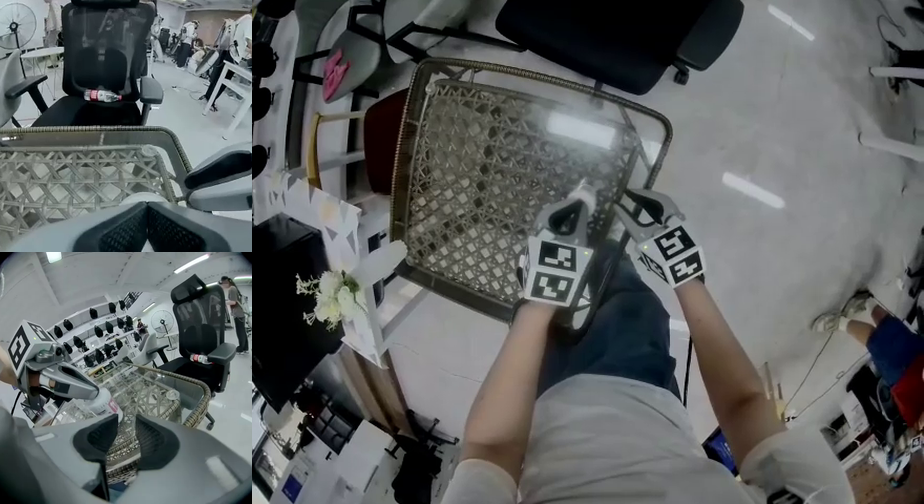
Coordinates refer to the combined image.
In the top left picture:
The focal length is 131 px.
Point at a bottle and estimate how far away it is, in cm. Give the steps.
Location: (104, 96)
Edge pixels: (83, 95), (121, 95)
Span in pixels = 121 − 83 = 38 px
True span ≈ 23.1 cm
Distance from the camera = focal length × true span ÷ span in pixels = 131 × 23.1 ÷ 38 = 79.6 cm
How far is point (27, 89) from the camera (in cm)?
44.0
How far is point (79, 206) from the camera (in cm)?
17.7
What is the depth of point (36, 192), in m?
0.174
